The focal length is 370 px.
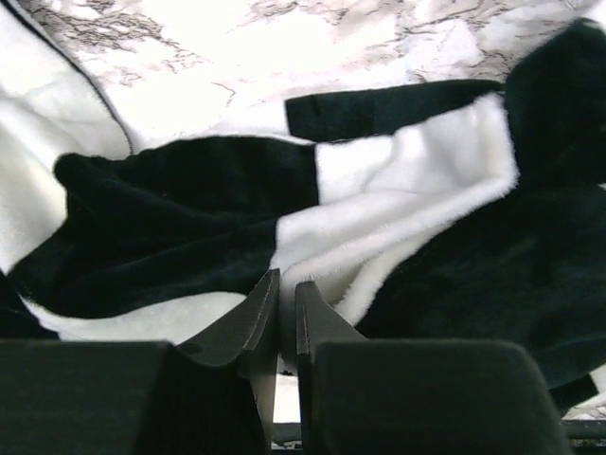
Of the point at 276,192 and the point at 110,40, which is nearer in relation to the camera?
the point at 276,192

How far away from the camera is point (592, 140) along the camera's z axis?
0.171m

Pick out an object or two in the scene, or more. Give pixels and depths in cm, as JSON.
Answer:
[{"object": "pillowcase", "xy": [379, 190], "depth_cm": 18.7}]

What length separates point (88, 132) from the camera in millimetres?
235

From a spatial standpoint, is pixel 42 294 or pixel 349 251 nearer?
pixel 349 251

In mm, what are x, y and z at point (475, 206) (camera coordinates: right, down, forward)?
(79, -12, 171)

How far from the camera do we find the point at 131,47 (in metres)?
0.247

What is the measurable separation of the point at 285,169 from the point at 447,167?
83 millimetres

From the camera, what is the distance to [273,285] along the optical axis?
126 mm

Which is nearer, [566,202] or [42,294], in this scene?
[566,202]

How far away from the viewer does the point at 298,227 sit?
0.183 meters

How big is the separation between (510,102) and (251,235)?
147 mm

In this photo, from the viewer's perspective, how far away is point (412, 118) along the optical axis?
0.200 metres

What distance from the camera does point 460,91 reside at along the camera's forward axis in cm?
20.2

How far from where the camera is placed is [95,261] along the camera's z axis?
21.4 centimetres

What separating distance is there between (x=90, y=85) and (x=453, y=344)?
288 mm

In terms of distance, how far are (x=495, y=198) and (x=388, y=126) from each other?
2.63 inches

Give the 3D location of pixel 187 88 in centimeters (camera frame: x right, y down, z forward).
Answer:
(-7.9, -9.6, 24.8)
